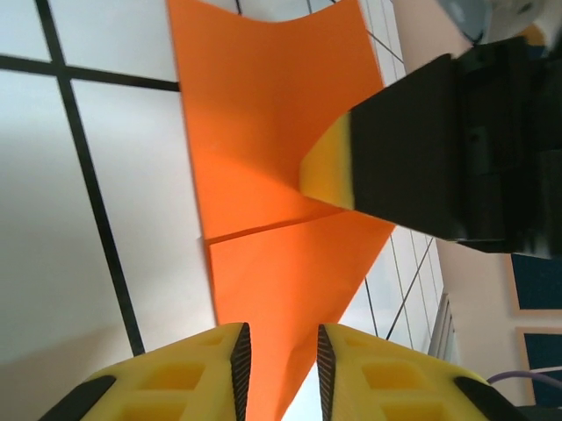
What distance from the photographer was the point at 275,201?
168 millimetres

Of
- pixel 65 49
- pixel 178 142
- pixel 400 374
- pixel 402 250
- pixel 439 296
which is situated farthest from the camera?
pixel 439 296

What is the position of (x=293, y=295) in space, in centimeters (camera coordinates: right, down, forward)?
(0.7, 4.1, 17.2)

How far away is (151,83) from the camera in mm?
121

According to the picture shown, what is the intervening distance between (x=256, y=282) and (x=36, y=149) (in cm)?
9.6

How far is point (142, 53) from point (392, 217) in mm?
101

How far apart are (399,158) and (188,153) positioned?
0.08m

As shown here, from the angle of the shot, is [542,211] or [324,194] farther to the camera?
[324,194]

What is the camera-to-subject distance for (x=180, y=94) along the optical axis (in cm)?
13.2

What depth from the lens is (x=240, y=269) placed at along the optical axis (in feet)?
0.48

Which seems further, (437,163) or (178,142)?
(178,142)

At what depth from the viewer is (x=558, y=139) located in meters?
0.08

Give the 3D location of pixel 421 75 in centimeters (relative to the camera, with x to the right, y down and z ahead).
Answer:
(4.5, -4.3, 10.8)

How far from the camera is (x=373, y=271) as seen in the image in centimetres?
29.8

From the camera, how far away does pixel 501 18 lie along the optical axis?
0.437 feet

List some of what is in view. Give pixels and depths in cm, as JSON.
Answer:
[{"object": "paper", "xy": [263, 132], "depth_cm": 16.8}]

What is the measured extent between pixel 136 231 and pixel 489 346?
72.4 centimetres

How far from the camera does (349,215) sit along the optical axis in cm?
18.7
